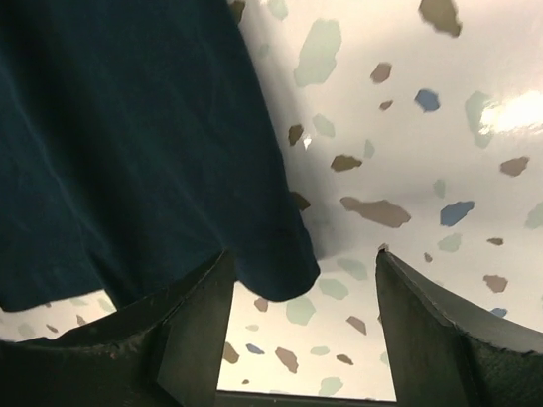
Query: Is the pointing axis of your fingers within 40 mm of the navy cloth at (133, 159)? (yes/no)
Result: No.
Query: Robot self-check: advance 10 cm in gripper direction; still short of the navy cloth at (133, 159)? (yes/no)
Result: No.
